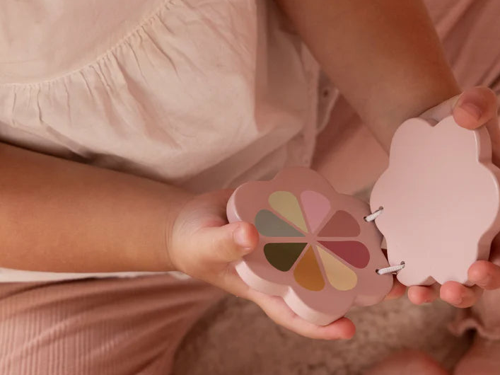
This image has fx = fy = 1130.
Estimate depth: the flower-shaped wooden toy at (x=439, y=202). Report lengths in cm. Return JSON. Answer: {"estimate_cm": 50.0}
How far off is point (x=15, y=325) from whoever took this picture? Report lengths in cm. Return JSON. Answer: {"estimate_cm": 62.1}
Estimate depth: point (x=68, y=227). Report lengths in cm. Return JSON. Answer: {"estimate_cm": 56.0}
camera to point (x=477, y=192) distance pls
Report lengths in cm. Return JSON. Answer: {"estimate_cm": 48.6}
